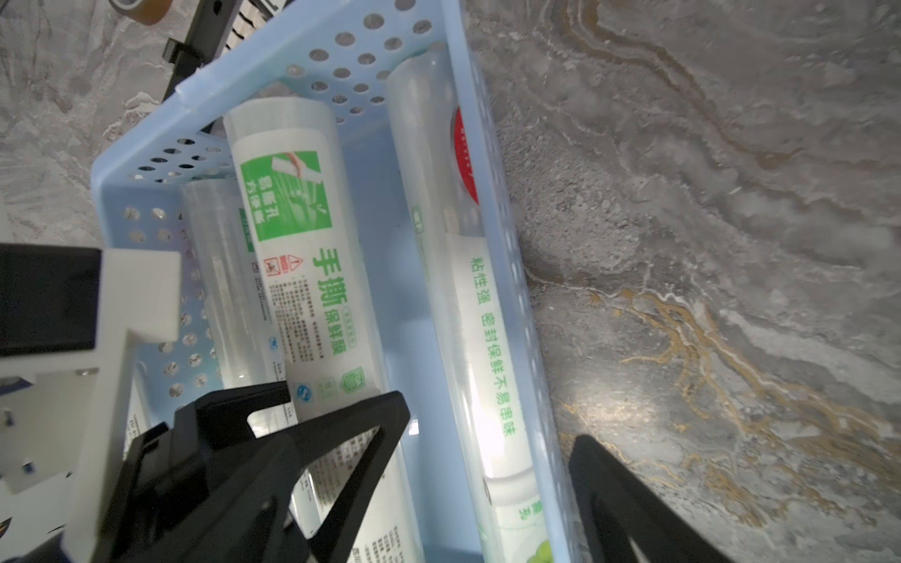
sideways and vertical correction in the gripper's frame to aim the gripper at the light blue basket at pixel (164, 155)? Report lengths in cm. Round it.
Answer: left: 16 cm; up: 6 cm
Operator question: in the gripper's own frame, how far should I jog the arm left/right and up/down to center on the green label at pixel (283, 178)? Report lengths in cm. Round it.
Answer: left: 7 cm; up: 6 cm
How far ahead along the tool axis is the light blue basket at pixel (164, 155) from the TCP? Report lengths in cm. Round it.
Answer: 13 cm
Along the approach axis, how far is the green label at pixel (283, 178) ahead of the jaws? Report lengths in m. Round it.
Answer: 0.07 m
